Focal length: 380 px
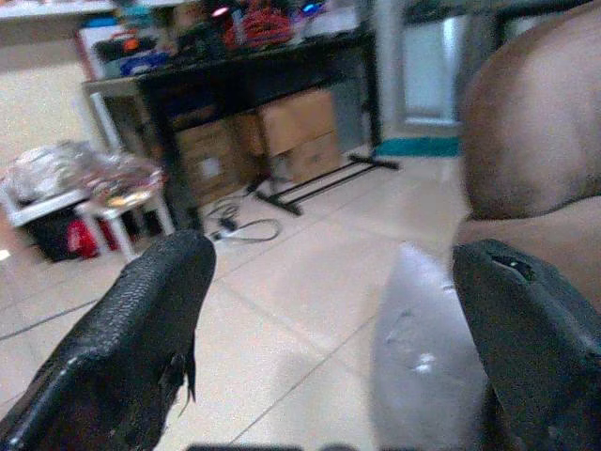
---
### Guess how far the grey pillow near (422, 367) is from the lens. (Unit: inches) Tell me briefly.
The depth is 20.8 in.

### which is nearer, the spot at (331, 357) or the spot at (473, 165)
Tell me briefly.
I'd say the spot at (473, 165).

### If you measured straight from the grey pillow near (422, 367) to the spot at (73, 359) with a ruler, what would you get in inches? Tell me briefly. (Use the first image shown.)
21.3 in or so.

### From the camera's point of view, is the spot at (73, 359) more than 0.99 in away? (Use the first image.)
Yes

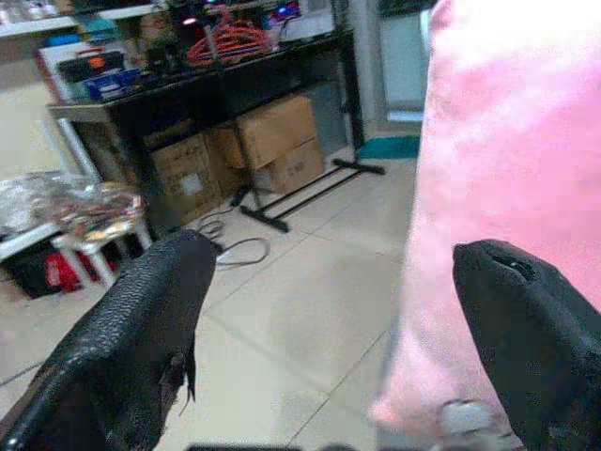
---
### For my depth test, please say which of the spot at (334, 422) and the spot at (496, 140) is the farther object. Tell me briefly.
It's the spot at (334, 422).

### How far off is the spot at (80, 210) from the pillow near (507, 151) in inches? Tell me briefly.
My estimate is 55.4 in.

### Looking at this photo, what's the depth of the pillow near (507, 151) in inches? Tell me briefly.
I'd say 9.4 in.

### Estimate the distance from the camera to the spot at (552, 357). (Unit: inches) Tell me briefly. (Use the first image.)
About 2.6 in.

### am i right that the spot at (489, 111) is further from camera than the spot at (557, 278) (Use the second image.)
Yes

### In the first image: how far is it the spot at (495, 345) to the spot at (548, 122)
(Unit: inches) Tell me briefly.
Close to 28.4 in.

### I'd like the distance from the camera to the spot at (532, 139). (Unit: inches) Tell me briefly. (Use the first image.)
I'd say 25.6 in.

